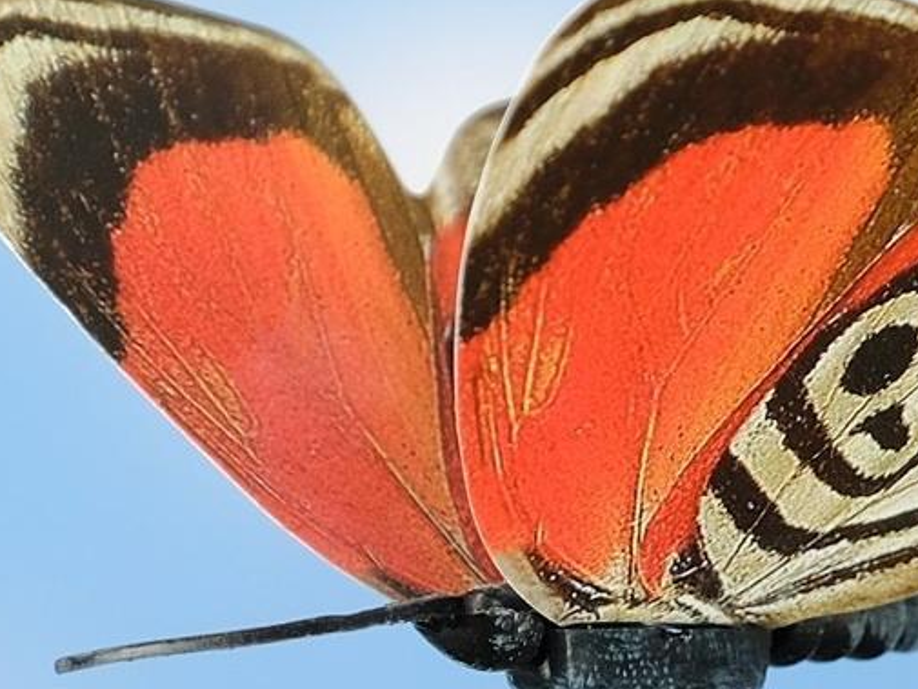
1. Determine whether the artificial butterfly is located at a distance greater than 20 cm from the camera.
Yes
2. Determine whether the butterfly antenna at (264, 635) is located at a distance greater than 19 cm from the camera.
Yes
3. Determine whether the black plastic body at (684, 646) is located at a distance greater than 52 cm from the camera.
No
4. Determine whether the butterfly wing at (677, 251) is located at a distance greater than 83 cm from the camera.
No
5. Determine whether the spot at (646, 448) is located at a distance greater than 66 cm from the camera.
No
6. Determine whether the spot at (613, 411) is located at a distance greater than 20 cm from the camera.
Yes
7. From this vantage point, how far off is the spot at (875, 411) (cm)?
About 36.8 cm
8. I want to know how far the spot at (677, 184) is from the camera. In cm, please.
About 34.7 cm
